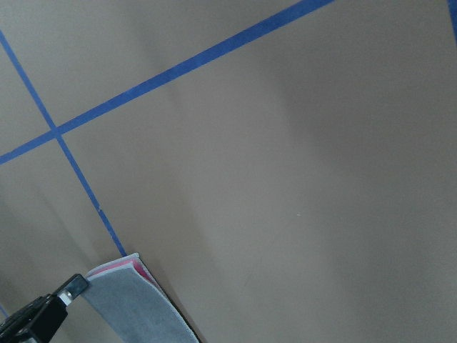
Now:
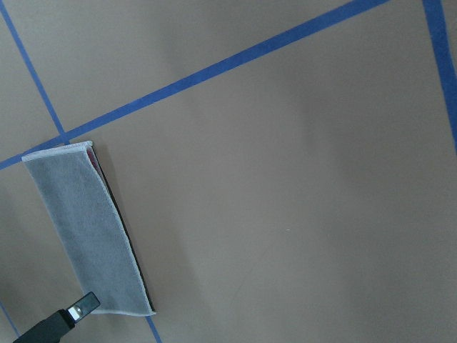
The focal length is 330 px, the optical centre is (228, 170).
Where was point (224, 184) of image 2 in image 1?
[228, 173]
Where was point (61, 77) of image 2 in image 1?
[48, 69]
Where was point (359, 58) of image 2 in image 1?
[367, 36]
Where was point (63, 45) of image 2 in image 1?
[49, 35]
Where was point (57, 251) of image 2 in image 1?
[55, 250]
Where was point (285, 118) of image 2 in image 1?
[290, 102]
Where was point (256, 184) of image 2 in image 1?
[262, 172]
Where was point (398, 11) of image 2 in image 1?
out of view
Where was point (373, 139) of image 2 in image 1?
[383, 119]
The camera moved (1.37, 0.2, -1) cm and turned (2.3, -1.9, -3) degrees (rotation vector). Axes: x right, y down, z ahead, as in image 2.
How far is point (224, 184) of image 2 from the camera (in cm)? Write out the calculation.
Match in image 1: (228, 173)
Lens distortion: small
With the camera's turn undone = (228, 173) rotated by (-2.3, 1.9, 3) degrees = (238, 187)
Disparity in x = 238 − 224 = 14 px
Pixels from centre = 238 − 228 = 10 px
Depth = (focal length × move right − pixels from centre × move ahead) / disparity = (330 × 1.37 − 10 × (-1)) / 14 = (452.1 − (-10)) / 14 = 462.1 / 14 = 33.0 cm
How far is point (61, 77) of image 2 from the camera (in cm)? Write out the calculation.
Match in image 1: (48, 69)
Lens distortion: small
With the camera's turn undone = (48, 69) rotated by (-2.3, 1.9, 3) degrees = (69, 76)
Disparity in x = 69 − 61 = 8 px, too small to triangulate
Estimated depth ≈ 37.5 cm
